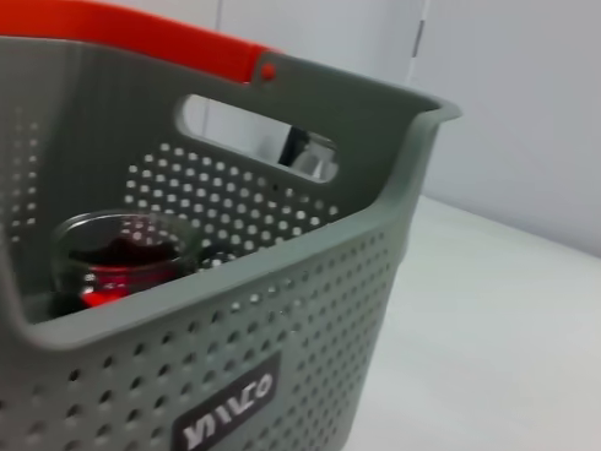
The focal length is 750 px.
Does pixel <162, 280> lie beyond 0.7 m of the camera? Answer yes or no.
no

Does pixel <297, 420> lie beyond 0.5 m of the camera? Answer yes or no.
no

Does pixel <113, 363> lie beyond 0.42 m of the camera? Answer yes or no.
no

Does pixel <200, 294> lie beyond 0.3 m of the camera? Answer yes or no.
no

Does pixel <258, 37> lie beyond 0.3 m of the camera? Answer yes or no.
yes

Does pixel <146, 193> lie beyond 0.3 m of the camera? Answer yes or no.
yes

